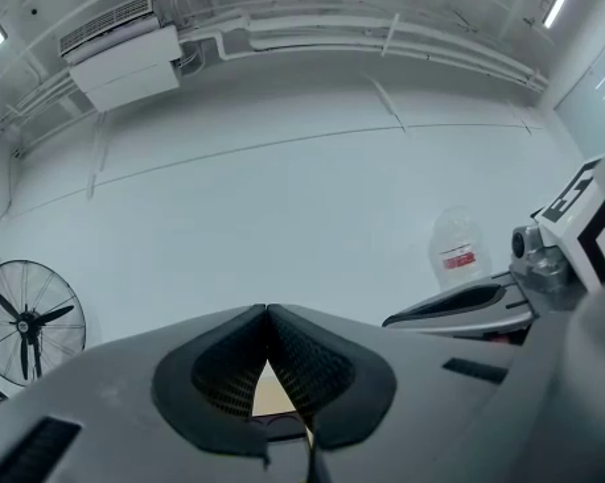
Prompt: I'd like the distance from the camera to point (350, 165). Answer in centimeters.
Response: Its depth is about 124.5 cm.

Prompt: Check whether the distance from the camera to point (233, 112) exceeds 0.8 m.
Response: Yes

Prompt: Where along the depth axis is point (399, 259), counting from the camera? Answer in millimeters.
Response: Looks like 1123 mm.

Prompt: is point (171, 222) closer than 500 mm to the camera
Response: No

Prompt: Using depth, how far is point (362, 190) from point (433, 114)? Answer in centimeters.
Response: I'd say 124.5 cm.

